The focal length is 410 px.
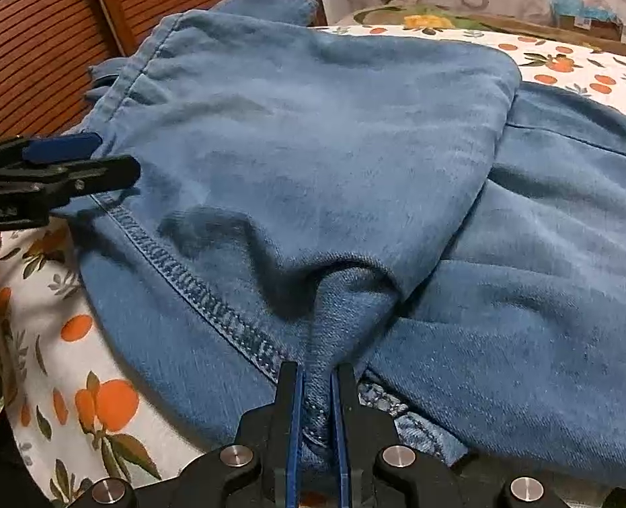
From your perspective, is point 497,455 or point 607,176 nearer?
point 497,455

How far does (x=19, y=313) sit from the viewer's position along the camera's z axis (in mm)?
192

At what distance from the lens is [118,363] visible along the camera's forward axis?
157 mm

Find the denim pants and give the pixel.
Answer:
(319,162)

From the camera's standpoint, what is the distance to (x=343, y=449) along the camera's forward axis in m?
0.086

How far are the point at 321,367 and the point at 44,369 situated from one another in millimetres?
140

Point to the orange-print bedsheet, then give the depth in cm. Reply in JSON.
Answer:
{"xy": [95, 404], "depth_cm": 14.8}

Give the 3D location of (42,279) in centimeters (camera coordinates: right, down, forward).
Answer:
(-14.7, 1.2, 19.9)

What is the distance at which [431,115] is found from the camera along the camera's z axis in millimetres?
204

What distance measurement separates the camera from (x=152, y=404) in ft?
0.471

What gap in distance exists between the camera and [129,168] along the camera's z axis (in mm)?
199

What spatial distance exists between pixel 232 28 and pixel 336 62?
3.52 inches

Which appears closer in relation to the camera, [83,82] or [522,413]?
[522,413]

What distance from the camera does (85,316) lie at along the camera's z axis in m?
0.175

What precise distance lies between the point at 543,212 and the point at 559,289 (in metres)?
0.047

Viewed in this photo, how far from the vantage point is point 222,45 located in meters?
0.291

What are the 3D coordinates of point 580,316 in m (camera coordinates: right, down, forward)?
(0.087, 0.019, 0.118)

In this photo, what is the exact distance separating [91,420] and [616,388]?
0.617ft

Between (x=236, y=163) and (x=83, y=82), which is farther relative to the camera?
(x=83, y=82)
